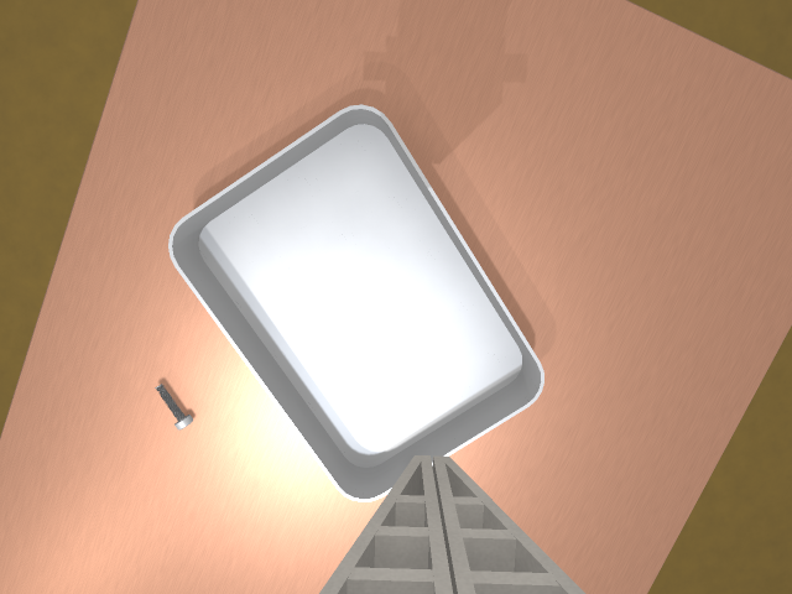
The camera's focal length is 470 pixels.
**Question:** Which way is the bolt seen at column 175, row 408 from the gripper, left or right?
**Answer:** That's left.

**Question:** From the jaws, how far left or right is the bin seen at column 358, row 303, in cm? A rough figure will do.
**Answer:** 5 cm left or so.

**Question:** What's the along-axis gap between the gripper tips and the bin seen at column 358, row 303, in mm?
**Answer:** 295 mm from the fingertips.

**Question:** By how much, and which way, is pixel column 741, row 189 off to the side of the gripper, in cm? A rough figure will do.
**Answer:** From here, 30 cm right.

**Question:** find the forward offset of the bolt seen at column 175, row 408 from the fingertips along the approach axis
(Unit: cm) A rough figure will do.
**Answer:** That'd be 28 cm.

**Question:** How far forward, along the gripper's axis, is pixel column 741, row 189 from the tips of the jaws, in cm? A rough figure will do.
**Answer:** That'd be 31 cm.

